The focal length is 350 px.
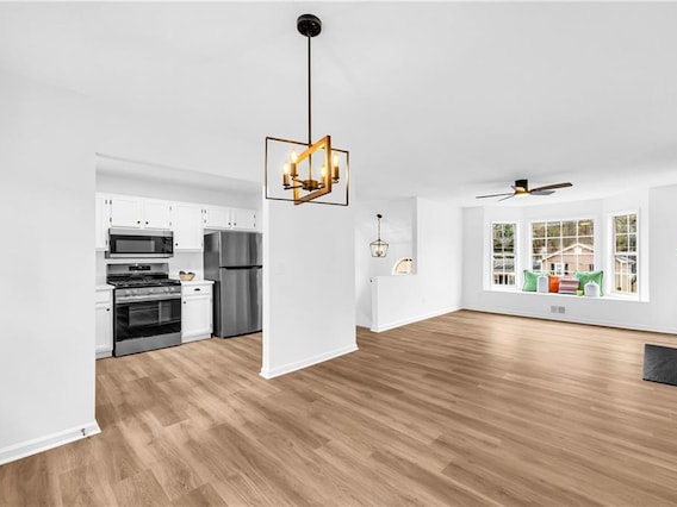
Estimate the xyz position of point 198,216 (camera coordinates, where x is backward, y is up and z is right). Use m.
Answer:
(-5.72, 0.60, -2.24)

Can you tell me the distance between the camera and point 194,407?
3103mm

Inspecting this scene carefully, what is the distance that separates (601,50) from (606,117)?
1240mm

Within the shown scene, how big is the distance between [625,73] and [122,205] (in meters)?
5.66

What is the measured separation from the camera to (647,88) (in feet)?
7.94

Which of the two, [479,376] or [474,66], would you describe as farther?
[479,376]

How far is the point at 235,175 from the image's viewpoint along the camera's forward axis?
362cm

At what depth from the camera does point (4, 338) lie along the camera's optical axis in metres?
2.42

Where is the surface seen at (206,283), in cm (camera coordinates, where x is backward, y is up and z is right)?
(-561, -48, -206)

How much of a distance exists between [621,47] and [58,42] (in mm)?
3219

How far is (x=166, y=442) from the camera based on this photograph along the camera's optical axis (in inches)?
100

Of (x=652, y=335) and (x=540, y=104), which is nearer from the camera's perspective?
(x=540, y=104)

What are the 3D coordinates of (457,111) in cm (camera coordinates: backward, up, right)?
(-291, 120, 100)

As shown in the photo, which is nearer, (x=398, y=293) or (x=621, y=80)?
(x=621, y=80)

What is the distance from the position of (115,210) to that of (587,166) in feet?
20.9

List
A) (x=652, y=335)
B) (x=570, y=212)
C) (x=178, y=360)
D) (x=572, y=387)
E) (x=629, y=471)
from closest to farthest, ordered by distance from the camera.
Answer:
(x=629, y=471)
(x=572, y=387)
(x=178, y=360)
(x=652, y=335)
(x=570, y=212)

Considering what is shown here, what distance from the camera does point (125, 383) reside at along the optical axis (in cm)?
368

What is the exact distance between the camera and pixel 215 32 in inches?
75.7

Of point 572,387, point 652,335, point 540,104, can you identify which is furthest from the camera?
point 652,335

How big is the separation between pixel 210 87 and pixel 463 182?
4177 mm

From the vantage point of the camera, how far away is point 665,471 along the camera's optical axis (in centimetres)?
206

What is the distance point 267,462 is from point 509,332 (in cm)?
486

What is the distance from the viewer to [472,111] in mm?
2898
